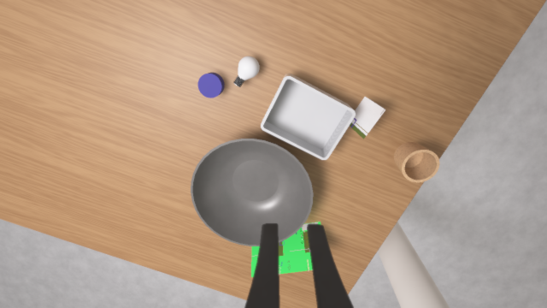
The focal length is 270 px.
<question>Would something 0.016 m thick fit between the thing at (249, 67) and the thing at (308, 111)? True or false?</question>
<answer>True</answer>
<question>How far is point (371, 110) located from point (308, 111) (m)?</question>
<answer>0.081 m</answer>
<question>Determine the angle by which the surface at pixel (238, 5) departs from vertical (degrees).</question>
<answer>90 deg</answer>
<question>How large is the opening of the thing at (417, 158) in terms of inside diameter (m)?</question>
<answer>0.040 m</answer>
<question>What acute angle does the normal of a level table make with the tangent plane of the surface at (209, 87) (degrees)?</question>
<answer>90 deg</answer>
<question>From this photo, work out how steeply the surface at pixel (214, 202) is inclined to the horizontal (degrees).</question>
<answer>51 deg</answer>
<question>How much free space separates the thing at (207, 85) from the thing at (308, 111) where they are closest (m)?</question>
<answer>0.066 m</answer>
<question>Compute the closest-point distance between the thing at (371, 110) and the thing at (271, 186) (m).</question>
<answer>0.082 m</answer>
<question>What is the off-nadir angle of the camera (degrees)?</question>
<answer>22 deg</answer>
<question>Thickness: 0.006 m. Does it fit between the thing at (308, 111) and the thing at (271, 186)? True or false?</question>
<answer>True</answer>
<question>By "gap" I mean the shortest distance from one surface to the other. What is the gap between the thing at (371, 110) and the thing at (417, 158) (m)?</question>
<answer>0.065 m</answer>
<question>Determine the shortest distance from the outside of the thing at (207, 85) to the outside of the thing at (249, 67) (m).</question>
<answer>0.016 m</answer>
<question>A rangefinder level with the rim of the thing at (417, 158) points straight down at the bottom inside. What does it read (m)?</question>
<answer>0.034 m</answer>
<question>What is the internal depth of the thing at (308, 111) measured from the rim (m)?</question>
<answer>0.034 m</answer>
